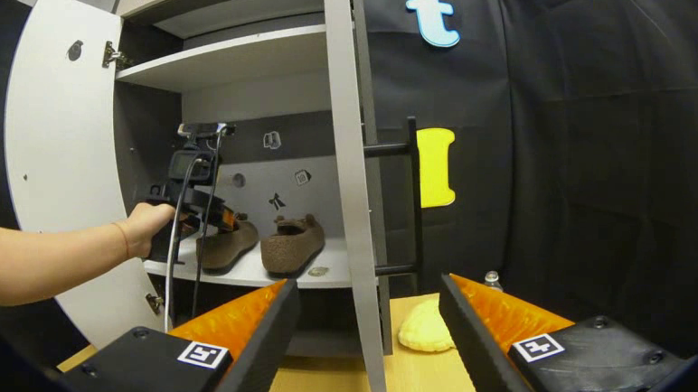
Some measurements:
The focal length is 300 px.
The image puts pixel (x=343, y=185) at a depth of 15.0 cm.
When pixel (x=513, y=25) and pixel (x=425, y=357) are compared by camera distance, the farther is pixel (x=513, y=25).
Measured from the camera, pixel (x=127, y=201) is 46.5 cm away.
Pixel (x=460, y=97) is at a depth of 94.9 cm.
In camera coordinates, pixel (x=476, y=175) has a depth of 102.1 cm.
